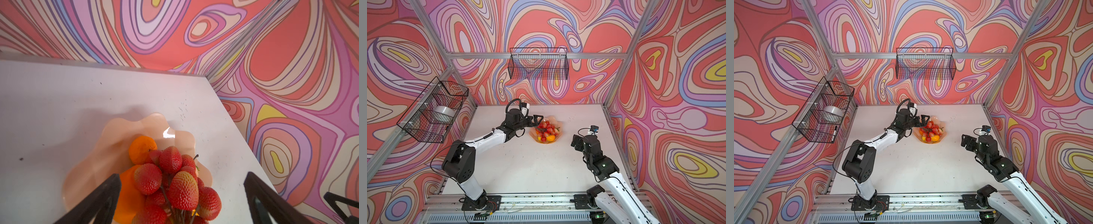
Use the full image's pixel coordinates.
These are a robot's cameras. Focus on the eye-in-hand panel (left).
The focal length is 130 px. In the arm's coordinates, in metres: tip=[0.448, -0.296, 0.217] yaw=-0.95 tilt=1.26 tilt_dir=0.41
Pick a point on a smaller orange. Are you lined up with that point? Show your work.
Smaller orange: at (142, 149)
Where the gripper would land if lowered straight down: (126, 206)
Offset right in the picture ~ 0.010 m
Offset up in the picture ~ 0.086 m
Picture right, in the arm's axes = (cos(yaw), sin(yaw)) = (cos(-0.95), sin(-0.95)) = (0.582, -0.813)
Picture up, in the arm's axes = (-sin(yaw), cos(yaw)) = (0.813, 0.582)
Move = offset right * picture right + offset up * picture up = 0.010 * (0.582, -0.813) + 0.086 * (0.813, 0.582) = (0.076, 0.042) m
Goal = tip + move = (0.448, -0.296) + (0.076, 0.042) = (0.524, -0.254) m
Distance to move = sqrt(0.076**2 + 0.042**2) = 0.087 m
Lined up (within 0.02 m)? 0.087 >= 0.02, so no
